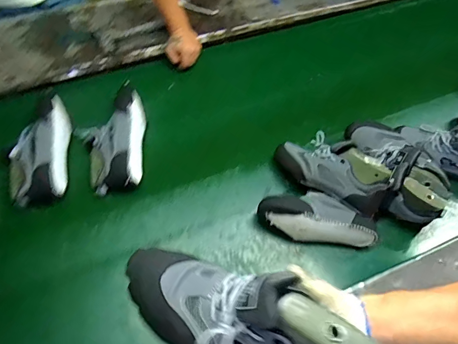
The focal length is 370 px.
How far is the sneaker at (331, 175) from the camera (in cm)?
86.5
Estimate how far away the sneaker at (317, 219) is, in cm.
85.4
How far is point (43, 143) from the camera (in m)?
0.83
